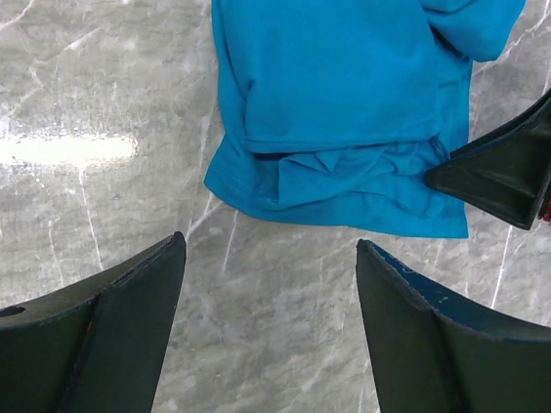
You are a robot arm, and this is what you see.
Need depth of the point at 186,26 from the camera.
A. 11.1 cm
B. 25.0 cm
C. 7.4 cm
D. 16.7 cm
B

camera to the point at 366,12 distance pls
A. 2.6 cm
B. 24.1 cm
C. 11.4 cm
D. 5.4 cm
B

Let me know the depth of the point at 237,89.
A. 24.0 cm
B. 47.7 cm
A

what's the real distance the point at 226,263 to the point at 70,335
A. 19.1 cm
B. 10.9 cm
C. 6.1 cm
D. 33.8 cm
A

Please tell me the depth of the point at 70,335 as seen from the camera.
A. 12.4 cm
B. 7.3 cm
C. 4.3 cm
B

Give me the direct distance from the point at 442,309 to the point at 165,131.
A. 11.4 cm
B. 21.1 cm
B

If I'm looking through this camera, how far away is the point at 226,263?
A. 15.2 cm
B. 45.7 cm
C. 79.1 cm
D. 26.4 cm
D

